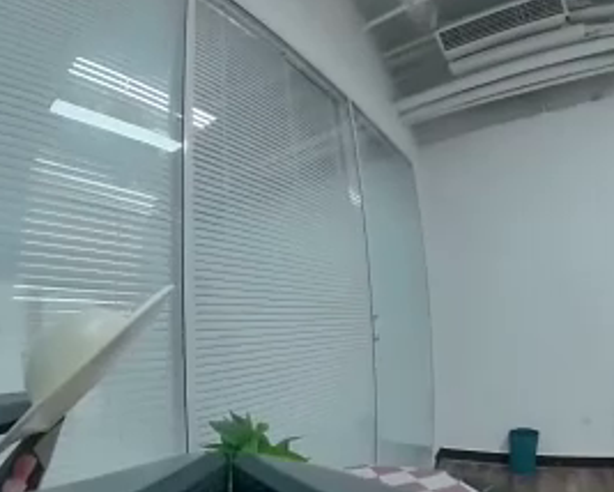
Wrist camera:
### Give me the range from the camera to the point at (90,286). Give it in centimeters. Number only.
59.8

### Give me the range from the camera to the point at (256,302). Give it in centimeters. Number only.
100.3

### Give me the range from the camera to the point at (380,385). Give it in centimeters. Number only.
160.9

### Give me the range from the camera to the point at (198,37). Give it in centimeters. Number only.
103.5

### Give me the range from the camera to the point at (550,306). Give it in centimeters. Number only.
218.9

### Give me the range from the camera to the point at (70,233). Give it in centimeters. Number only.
58.3

